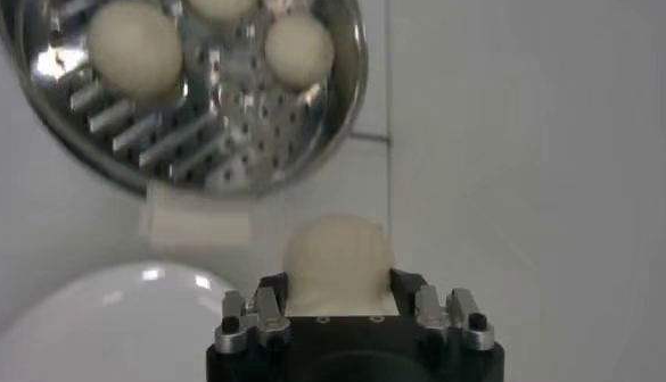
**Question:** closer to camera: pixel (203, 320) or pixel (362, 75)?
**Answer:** Pixel (362, 75).

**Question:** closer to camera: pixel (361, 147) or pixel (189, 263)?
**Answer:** Pixel (189, 263).

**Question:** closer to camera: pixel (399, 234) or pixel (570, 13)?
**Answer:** Pixel (399, 234).

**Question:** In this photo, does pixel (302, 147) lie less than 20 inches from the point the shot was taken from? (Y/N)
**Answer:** Y.

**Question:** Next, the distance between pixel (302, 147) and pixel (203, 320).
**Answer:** ~10.0 inches.

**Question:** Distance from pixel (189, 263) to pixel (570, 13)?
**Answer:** ~39.4 inches.

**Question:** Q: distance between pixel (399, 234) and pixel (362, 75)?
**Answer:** ~12.3 inches.

